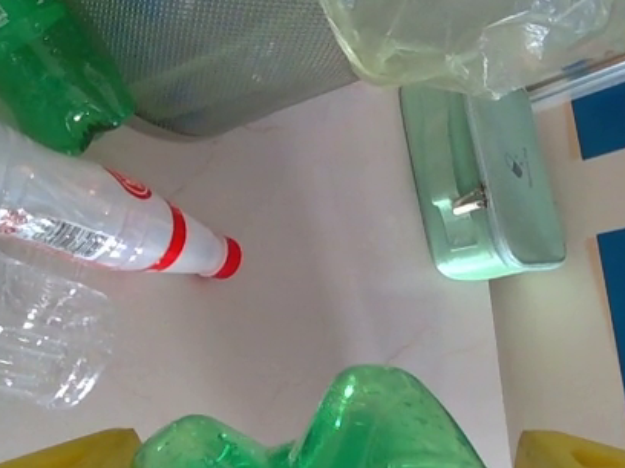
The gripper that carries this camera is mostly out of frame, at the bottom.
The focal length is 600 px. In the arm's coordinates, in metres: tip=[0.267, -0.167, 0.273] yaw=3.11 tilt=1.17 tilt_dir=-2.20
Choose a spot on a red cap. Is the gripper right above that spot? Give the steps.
Red cap: pixel (229, 257)
Where the gripper would land: left of the picture
Gap right in the picture ~ 0.176 m
Gap up in the picture ~ 0.147 m
Picture right, in the arm's axes = (cos(yaw), sin(yaw)) = (cos(3.11), sin(3.11)) = (-1.000, 0.032)
Picture up, in the arm's axes = (-sin(yaw), cos(yaw)) = (-0.032, -1.000)
Move = gap right * picture right + gap up * picture up = 0.176 * (-1.000, 0.032) + 0.147 * (-0.032, -1.000) = (-0.181, -0.141) m
Target = tip + move = (0.267, -0.167) + (-0.181, -0.141) = (0.086, -0.308) m
Length of the move = sqrt((-0.181)**2 + (-0.141)**2) = 0.229 m
Lined up (within 0.02 m)? 0.229 >= 0.02, so no
